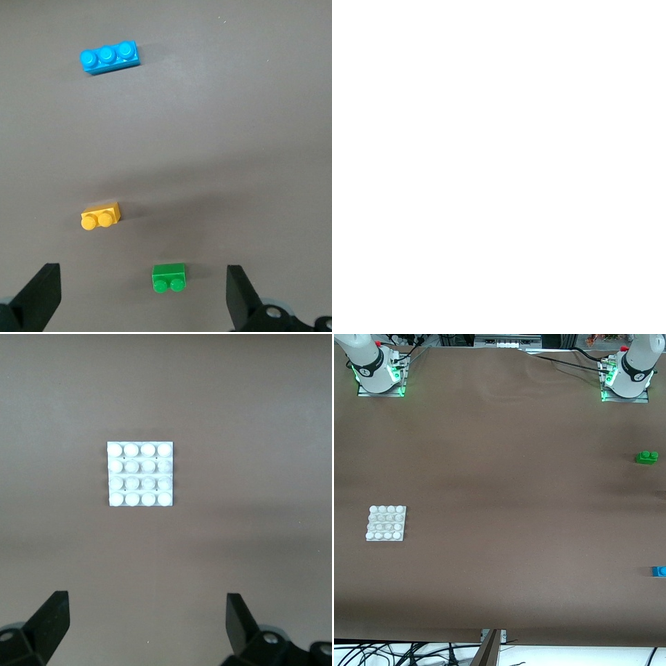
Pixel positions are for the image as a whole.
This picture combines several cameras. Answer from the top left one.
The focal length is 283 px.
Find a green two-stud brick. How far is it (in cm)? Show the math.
Location: (169, 278)
Edge pixels: (152, 279), (185, 277)
Size in pixels = sqrt((185 - 152)^2 + (279 - 277)^2) = 33 px
Physical size: about 6.3 cm
Distance = focal length * physical size / size in pixels = 283 * 6.3 / 33 = 54.0 cm
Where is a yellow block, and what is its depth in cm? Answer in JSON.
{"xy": [101, 217], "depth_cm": 49.9}
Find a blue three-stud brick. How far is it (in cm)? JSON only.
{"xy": [109, 57], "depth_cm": 45.9}
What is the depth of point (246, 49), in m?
0.499
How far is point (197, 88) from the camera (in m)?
0.513
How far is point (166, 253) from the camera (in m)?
0.566
